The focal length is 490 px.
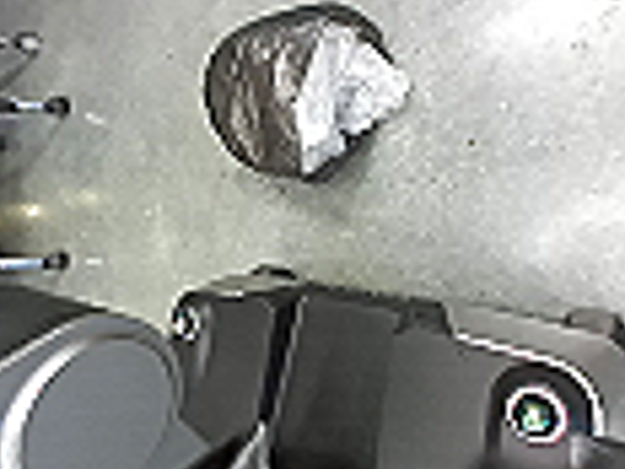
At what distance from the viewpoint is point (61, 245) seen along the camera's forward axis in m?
1.661

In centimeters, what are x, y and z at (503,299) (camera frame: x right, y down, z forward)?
(30.2, 10.2, 74.7)

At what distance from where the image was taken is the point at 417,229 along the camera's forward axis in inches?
33.20

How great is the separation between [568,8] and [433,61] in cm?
22.4

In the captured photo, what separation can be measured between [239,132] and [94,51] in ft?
3.152

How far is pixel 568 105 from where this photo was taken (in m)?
0.703

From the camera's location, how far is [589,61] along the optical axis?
0.688m

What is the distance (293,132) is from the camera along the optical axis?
784mm

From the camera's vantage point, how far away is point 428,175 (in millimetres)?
834

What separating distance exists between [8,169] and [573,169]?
6.508 ft

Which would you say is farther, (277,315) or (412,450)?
(277,315)

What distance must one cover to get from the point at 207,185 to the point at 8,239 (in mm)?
1130

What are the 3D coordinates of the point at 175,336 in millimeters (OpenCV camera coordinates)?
(-218, 164, 806)

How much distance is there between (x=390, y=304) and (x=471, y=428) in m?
0.203

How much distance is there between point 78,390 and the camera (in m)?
0.281

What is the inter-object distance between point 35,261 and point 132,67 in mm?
695

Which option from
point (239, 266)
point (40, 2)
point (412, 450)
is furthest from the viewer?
point (40, 2)

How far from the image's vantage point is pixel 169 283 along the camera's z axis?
128.9cm

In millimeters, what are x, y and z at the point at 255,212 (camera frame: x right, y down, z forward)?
(-123, -48, 1097)

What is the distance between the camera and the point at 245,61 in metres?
0.844

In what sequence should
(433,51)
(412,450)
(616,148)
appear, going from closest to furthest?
(412,450) < (616,148) < (433,51)

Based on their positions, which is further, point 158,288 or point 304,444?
point 158,288
